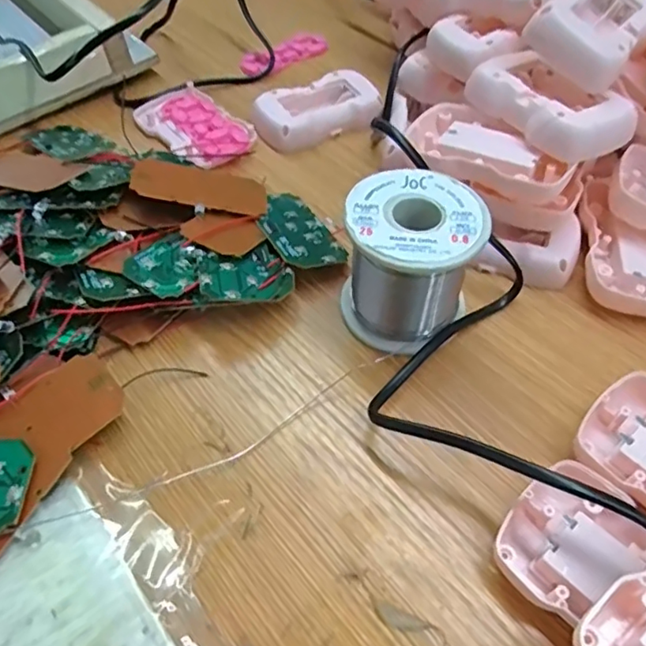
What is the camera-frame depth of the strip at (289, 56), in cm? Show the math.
Edges: (241, 70), (324, 39)
Real span across the line of sight ≈ 7.1 cm
Apparent span = √((324 - 241)² + (70 - 39)²) = 89 px
Focal length ≈ 570 px
Distance = focal length × real span / apparent span = 570 × 7.1 / 89 = 45.5 cm
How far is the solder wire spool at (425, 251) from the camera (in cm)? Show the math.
Edges: (414, 168), (413, 354)
Real span across the line of sight ≈ 8.8 cm
Apparent span = √((414 - 413)² + (354 - 168)²) = 186 px
Distance = focal length × real span / apparent span = 570 × 8.8 / 186 = 27.0 cm
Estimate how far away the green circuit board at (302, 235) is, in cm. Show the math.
Edges: (268, 195), (326, 266)
Real span across the line of sight ≈ 5.2 cm
Apparent span = √((326 - 268)² + (266 - 195)²) = 92 px
Distance = focal length × real span / apparent span = 570 × 5.2 / 92 = 32.2 cm
